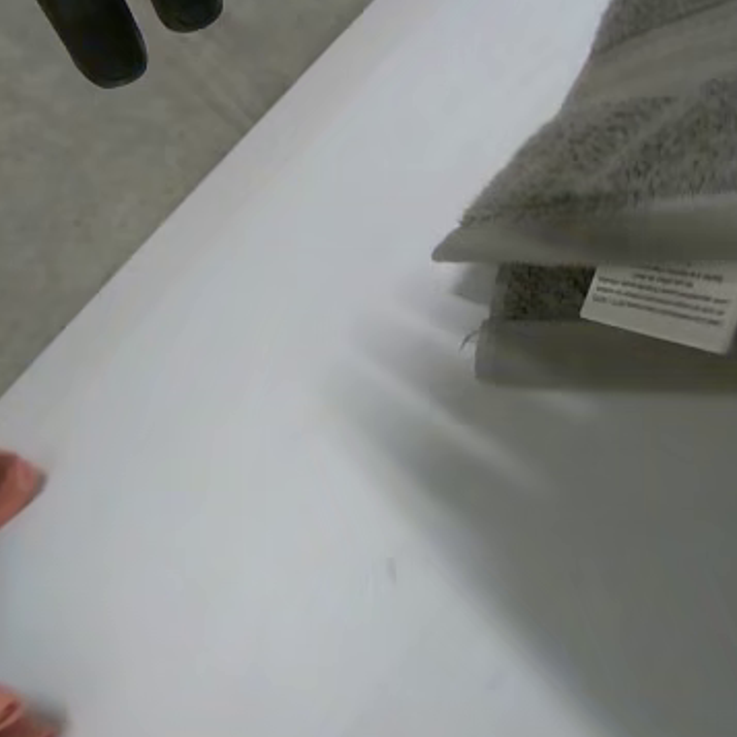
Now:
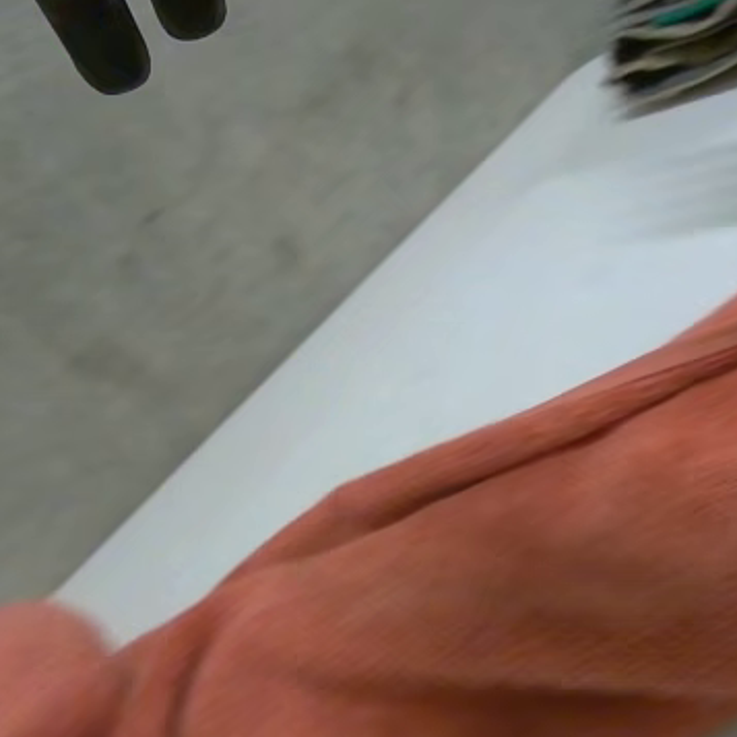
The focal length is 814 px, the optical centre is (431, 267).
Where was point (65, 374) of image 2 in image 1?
[154, 20]
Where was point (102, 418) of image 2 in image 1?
[192, 63]
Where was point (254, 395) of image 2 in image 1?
[334, 45]
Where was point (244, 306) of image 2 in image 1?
out of view
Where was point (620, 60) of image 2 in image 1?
out of view
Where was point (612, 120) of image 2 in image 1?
out of view
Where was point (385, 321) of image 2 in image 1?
out of view
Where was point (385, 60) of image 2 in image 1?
out of view
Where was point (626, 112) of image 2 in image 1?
out of view
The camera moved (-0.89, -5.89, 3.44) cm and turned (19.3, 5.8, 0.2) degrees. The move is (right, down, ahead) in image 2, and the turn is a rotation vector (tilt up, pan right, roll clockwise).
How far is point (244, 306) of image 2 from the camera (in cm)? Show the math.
Same point in image 1: out of view, so can't triangulate
Estimated depth ≈ 70.2 cm
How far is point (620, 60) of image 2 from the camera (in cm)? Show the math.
Same point in image 1: out of view, so can't triangulate
Estimated depth ≈ 62.7 cm
